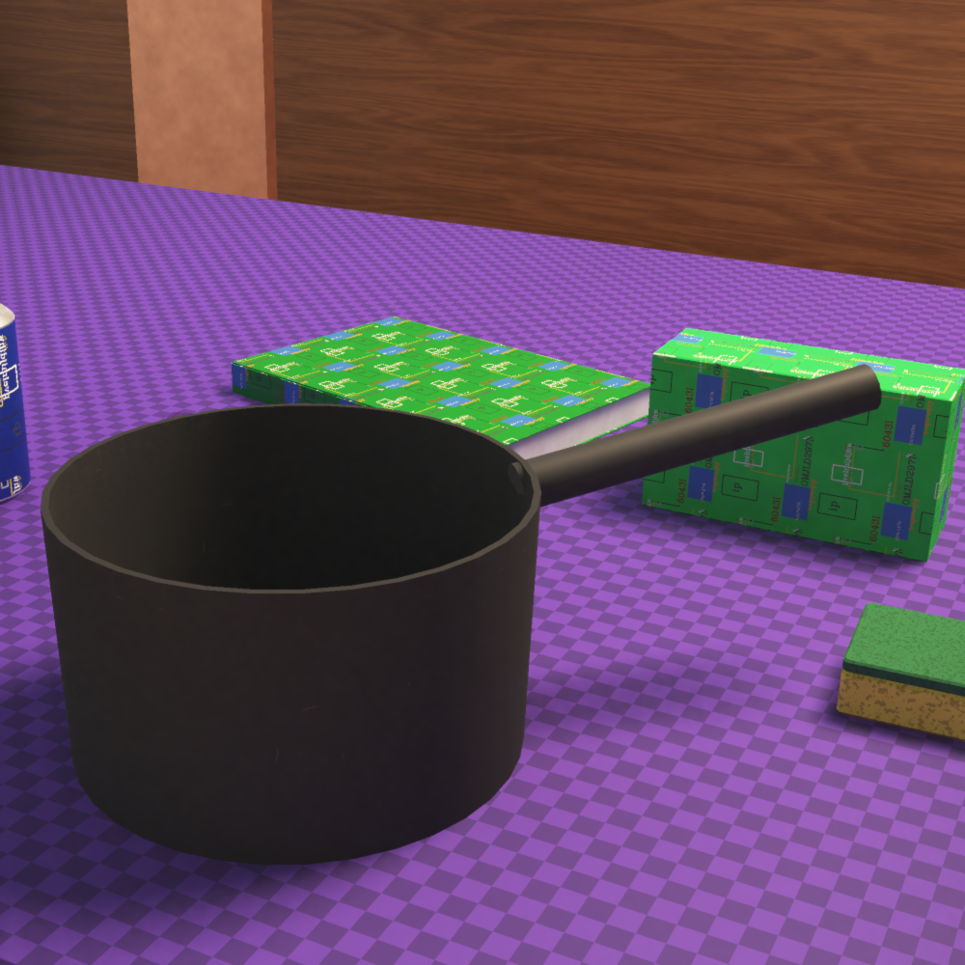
| depth of the box at x=820, y=469 | 817 mm. |
| distance to the book at x=449, y=384 minus distance to the pot at x=334, y=670 | 493 mm. |
| depth gap the spot at x=169, y=13 vs the spot at x=947, y=449 | 2001 mm. |
| estimated depth of the spot at x=215, y=422 | 671 mm. |
